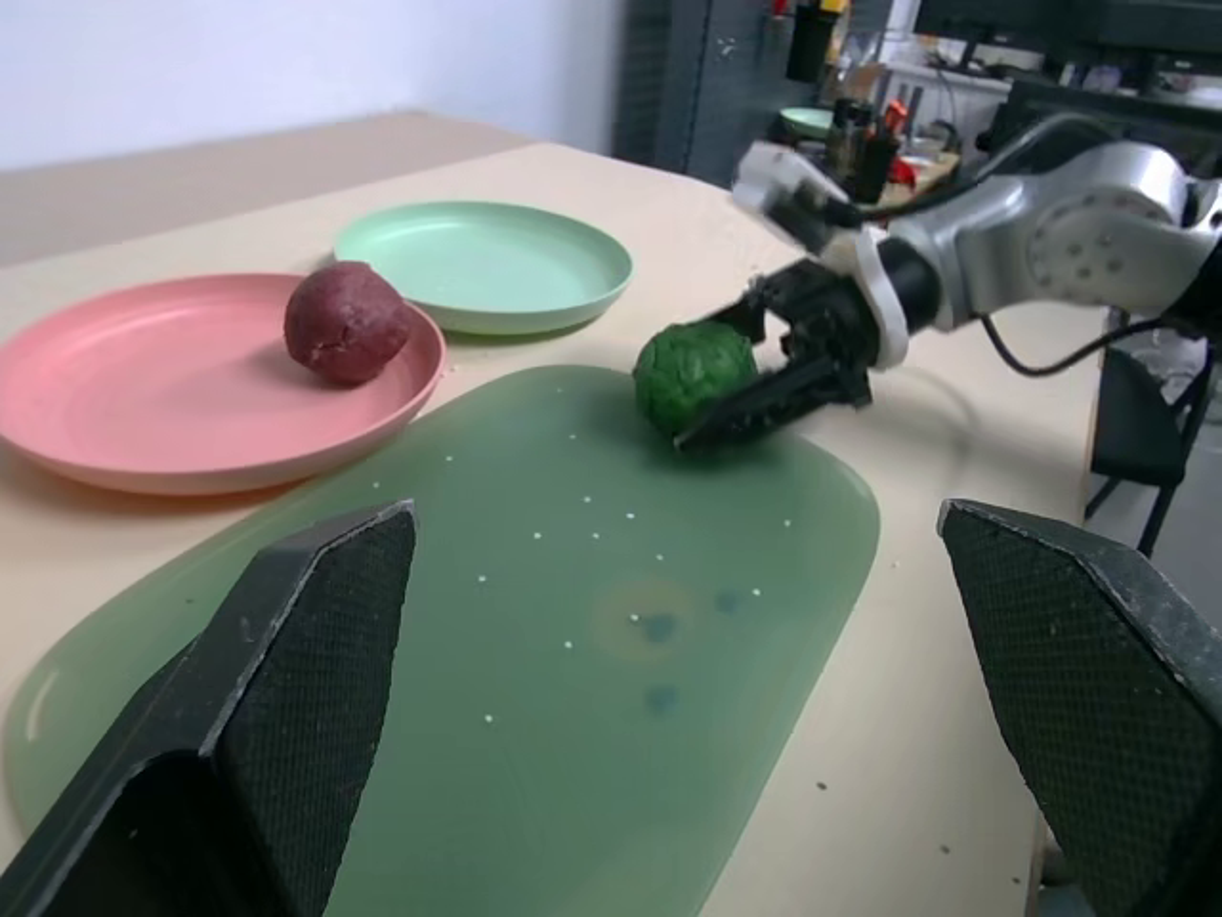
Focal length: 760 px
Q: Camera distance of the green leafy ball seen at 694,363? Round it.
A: about 33 cm
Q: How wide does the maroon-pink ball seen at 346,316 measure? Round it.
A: about 5 cm
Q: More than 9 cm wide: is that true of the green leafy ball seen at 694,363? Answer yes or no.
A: no
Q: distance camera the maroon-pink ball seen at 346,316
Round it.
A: about 35 cm
